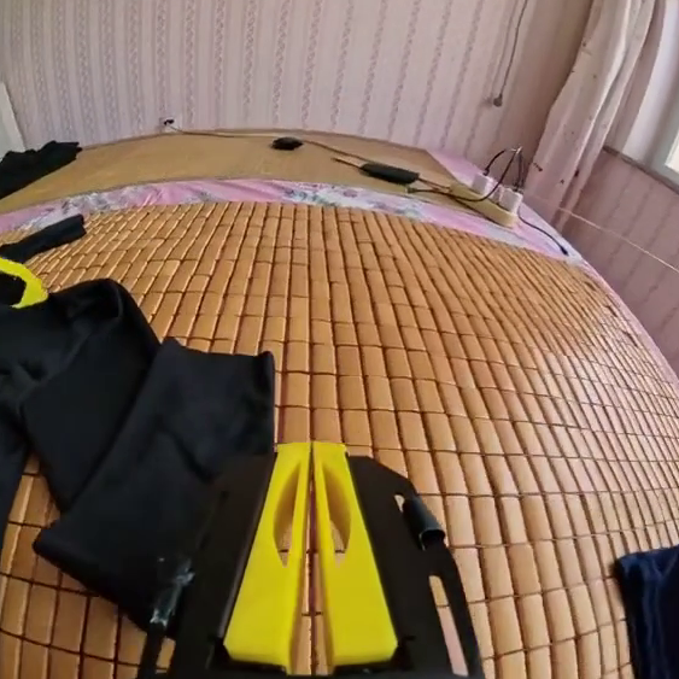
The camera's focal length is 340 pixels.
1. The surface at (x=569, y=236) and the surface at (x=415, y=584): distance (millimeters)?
1649
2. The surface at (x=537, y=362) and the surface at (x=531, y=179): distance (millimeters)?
1287
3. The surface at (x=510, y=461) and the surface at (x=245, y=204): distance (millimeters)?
590
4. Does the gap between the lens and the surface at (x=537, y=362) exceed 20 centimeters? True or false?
True.
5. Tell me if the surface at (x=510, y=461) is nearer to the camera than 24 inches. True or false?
True.
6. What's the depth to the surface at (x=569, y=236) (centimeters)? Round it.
128
